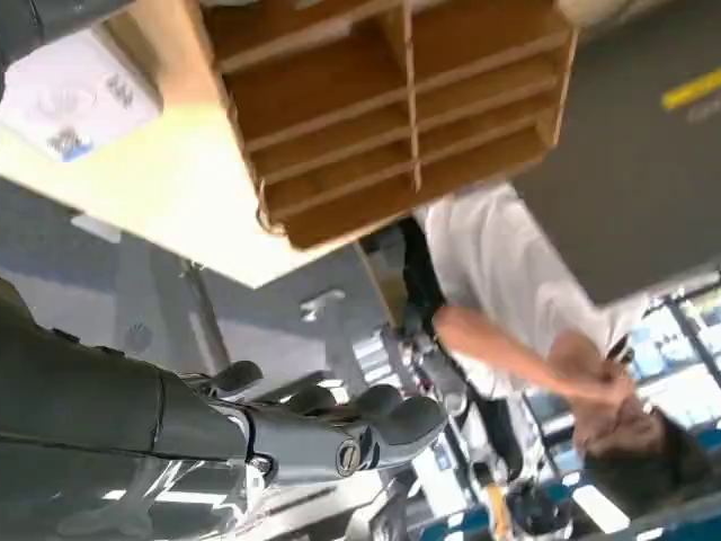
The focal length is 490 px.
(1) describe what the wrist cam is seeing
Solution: The view is tilted and roughly upside down, with a dark, glossy robot hand reaching in from the lower left. A wooden organizer with several compartments sits at the top on a light tabletop, with a white box to its left. A person in a white top is on the right, with a cluttered, blurry indoor space behind them.
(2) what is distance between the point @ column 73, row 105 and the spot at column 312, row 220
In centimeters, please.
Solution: 15.9 centimetres
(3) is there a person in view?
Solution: Yes, someone in a white top is visible on the right, appearing upside down.
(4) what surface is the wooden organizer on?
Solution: a light wood-coloured tabletop
